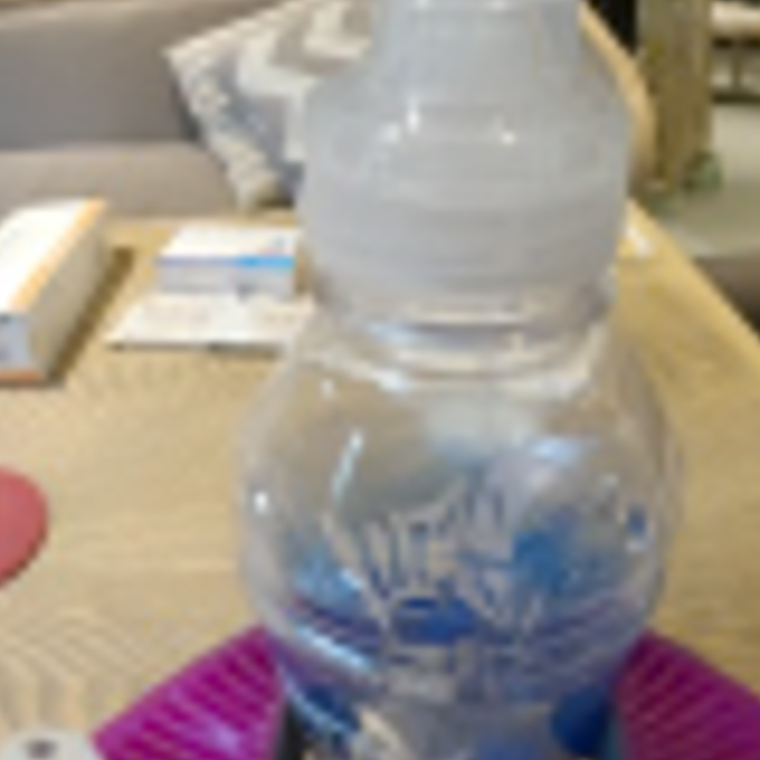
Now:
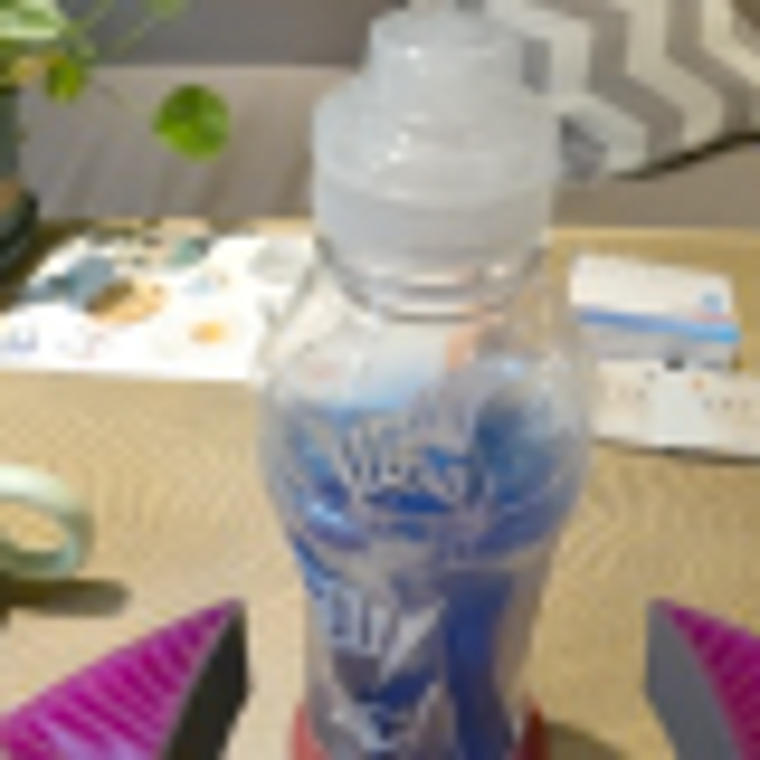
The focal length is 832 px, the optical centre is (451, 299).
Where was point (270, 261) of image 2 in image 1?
out of view
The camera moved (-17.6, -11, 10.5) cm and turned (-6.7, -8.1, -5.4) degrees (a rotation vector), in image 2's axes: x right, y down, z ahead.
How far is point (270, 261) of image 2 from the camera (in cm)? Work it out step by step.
Same point in image 1: out of view, so can't triangulate
Depth ≈ 52.5 cm
